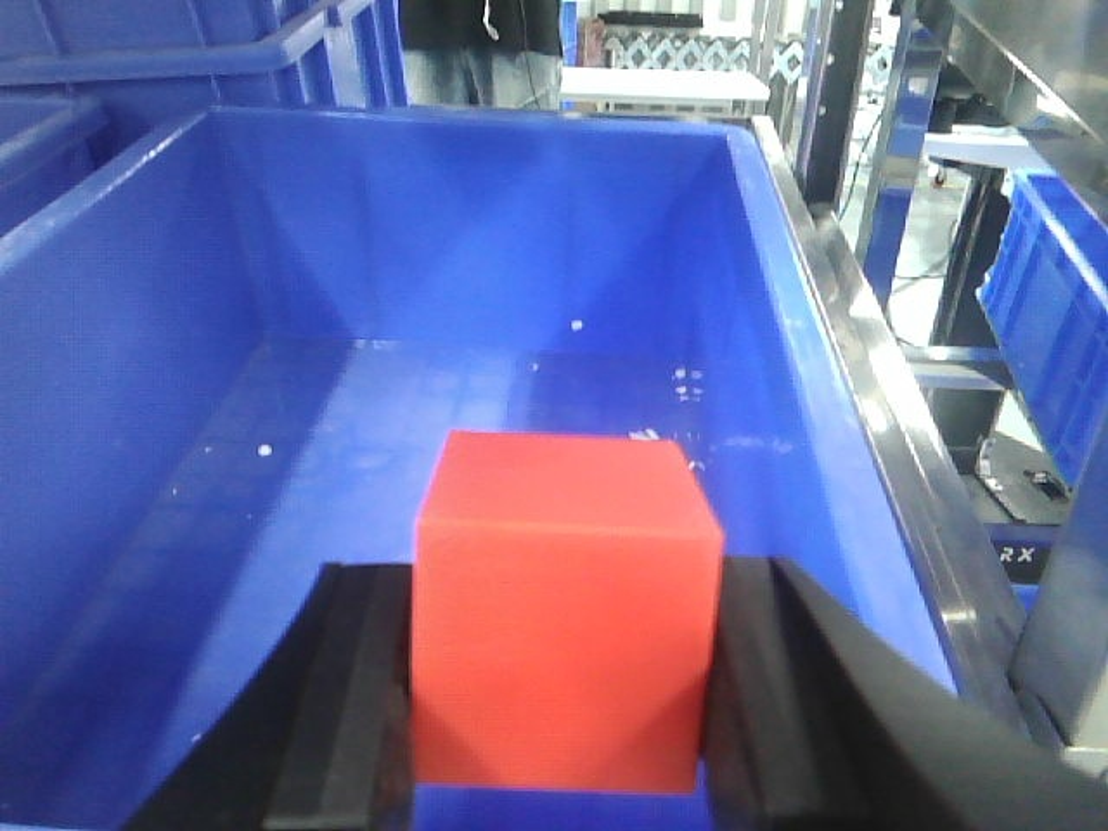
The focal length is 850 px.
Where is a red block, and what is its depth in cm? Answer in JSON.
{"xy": [565, 608], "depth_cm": 9.8}
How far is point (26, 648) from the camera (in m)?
0.38
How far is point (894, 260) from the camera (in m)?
0.92
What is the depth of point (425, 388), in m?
0.58
